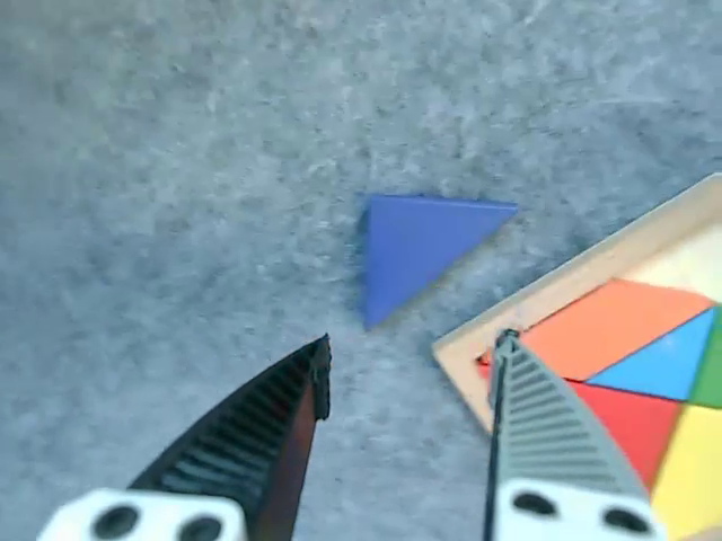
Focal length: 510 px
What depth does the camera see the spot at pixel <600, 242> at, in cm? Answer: About 16.7cm.
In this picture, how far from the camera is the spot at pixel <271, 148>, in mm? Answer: I'd say 167mm.
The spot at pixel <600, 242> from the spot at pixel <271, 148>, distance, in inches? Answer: Close to 4.4in.
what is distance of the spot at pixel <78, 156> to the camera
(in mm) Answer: I'd say 172mm.
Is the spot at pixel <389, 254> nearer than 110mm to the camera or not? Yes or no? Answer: No
